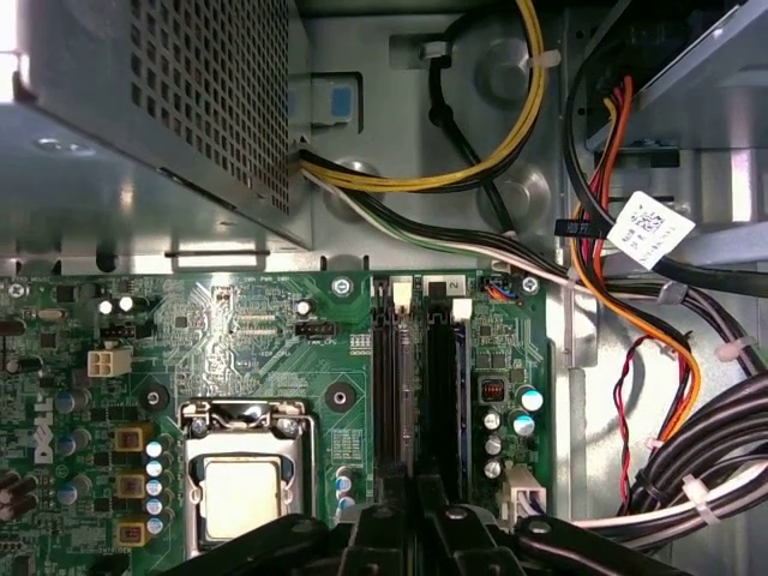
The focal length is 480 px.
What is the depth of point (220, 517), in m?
0.18
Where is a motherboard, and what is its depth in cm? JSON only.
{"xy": [183, 411], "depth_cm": 18.4}
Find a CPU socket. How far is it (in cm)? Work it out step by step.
Pixel: (249, 449)
Edge pixels: (185, 478), (315, 471)
Size in pixels = √((315 − 185)² + (478 − 471)²) = 130 px
Actual size ≈ 4.9 cm
Depth = focal length × actual size / size in pixels = 480 × 4.9 / 130 = 18.1 cm
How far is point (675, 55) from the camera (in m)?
0.12
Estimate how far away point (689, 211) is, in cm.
18.8
